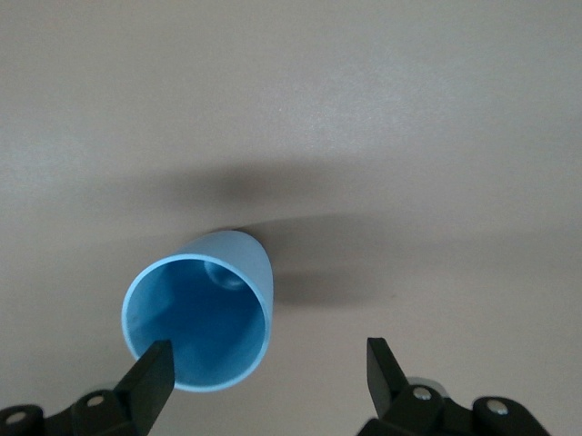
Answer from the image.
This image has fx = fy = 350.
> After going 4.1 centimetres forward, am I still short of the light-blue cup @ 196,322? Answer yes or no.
Yes.
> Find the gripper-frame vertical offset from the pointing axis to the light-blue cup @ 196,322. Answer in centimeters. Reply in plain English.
The up/down move of the end effector in its own frame that lines it up with the light-blue cup @ 196,322 is 2.3 centimetres down.
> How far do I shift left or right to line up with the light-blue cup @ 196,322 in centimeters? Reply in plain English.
5.6 centimetres to the left to line up with the light-blue cup @ 196,322.
